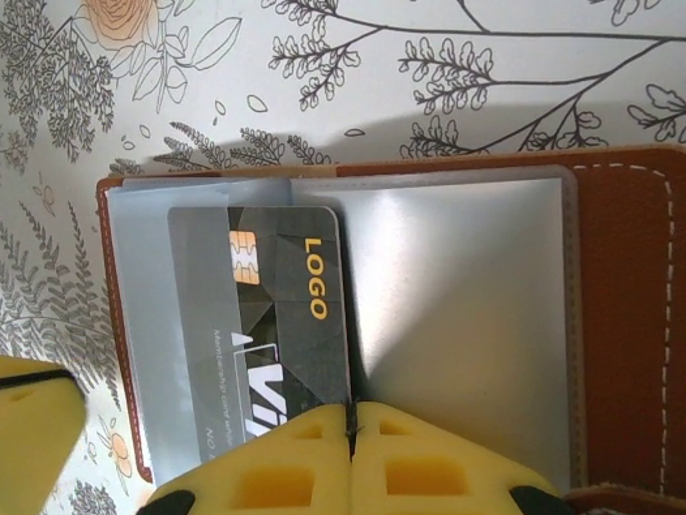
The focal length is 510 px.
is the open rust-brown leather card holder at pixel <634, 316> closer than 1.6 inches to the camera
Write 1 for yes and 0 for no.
0
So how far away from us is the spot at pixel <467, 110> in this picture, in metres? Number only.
0.090
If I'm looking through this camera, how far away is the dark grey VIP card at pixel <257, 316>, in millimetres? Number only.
108
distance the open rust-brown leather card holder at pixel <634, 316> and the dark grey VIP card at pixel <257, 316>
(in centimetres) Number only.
6.9
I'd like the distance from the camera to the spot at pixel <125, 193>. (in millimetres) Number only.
132
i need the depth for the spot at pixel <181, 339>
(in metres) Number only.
0.127
